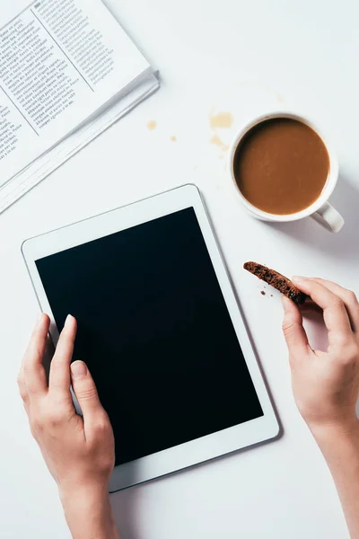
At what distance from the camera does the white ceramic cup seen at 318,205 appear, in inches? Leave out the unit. 26.0
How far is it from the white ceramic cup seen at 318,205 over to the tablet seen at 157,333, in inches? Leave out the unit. 7.2
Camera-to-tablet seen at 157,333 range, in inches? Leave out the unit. 28.0
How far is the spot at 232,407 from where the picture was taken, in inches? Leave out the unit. 27.9
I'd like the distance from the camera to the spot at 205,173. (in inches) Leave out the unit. 28.1
